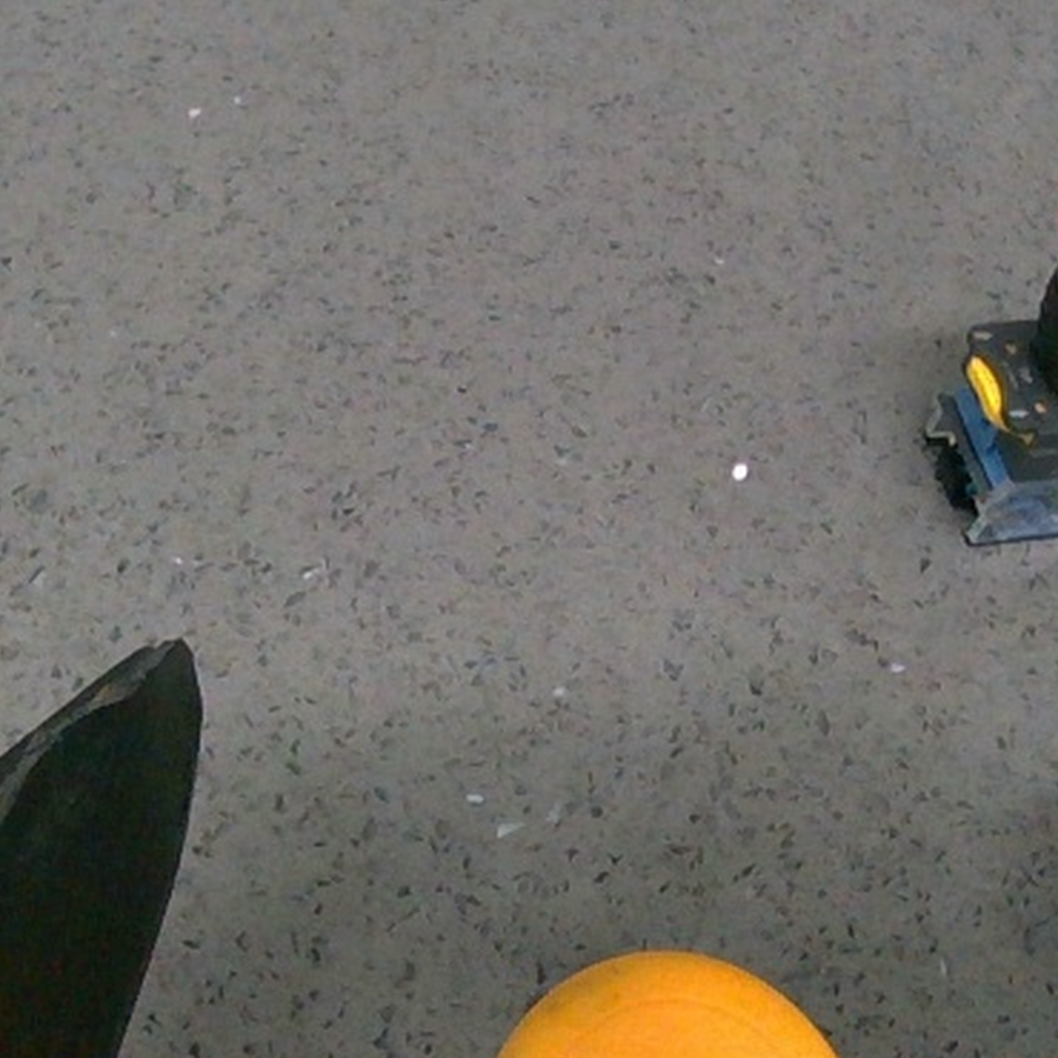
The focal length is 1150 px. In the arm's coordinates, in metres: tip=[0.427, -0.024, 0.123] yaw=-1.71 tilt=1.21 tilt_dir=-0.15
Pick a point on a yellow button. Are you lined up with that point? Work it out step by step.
Yellow button: at (664, 1025)
Going straight down, the gripper lands at: (564, 970)
Gap right in the image ≈ 0.004 m
Gap up in the image ≈ -0.024 m
Image right, in the arm's axes = (cos(yaw), sin(yaw)) = (cos(-1.71), sin(-1.71)) = (-0.139, -0.990)
Image up, in the arm's axes = (-sin(yaw), cos(yaw)) = (0.990, -0.139)
Move = gap right × image right + gap up × image up = 0.004 × (-0.139, -0.990) + (-0.024) × (0.990, -0.139) = (-0.024, -0.001) m
Target = tip + move = (0.427, -0.024) + (-0.024, -0.001) = (0.403, -0.025) m
Distance to move = √((-0.024)² + (-0.001)²) = 0.024 m
Lined up (within 0.02 m)? 0.024 ≥ 0.02, so no
